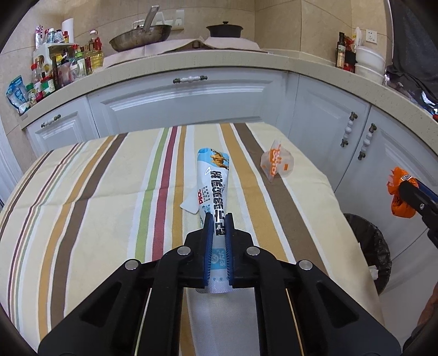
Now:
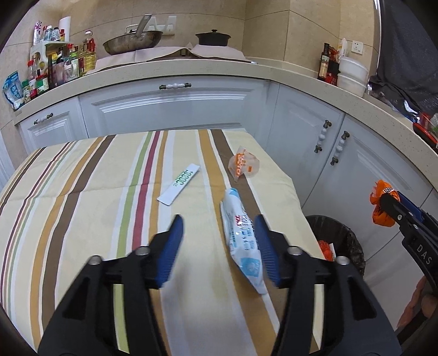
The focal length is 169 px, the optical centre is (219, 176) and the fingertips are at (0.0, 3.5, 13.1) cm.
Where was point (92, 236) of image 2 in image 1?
[102, 251]
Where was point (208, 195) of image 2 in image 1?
[241, 199]
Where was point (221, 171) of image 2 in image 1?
[253, 170]
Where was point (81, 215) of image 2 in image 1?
[90, 226]
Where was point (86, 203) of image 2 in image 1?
[95, 211]
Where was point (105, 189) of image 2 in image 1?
[117, 195]
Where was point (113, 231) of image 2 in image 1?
[128, 246]
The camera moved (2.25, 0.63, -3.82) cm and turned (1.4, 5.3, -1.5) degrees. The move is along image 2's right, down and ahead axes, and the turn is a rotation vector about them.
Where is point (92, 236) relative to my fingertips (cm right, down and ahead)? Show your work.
In image 1: (102, 251)
Lens distortion: too large to triangulate
Depth by eye ≈ 16.5 cm
Right of the camera ≈ -16.8 cm
Down from the camera ≈ 7.8 cm
Offset = (right, down, depth) - fingertips = (-16.8, 7.8, 16.5) - (0.0, 3.5, 13.1) = (-16.8, 4.3, 3.4) cm
Between the fingers? no
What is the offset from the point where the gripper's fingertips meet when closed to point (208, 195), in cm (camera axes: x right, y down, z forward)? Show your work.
In image 1: (241, 199)
Lens distortion: small
With the camera's turn undone = (241, 199) rotated by (-1.4, -5.3, 1.5) degrees = (225, 203)
Shift in x = 225 - 208 = 17 px
Pixels from centre = 225 - 219 = 6 px
Depth = (focal length · move right - pixels from centre · move ahead) / shift = (169 · 2.25 - 6 · (-3.82)) / 17 = (380.25 - (-22.92)) / 17 = 403.17 / 17 = 23.7 cm
Right of the camera = (x - centre x) · depth / focal length = (208 - 219) · 23.7 / 169 = -1.5 cm
Down from the camera = (y - centre y) · depth / focal length = (195 - 176) · 23.7 / 169 = 2.7 cm
Offset = (right, down, depth) - fingertips = (-1.5, 2.7, 23.7) - (0.0, 3.5, 13.1) = (-1.5, -0.8, 10.6) cm
Between the fingers? no
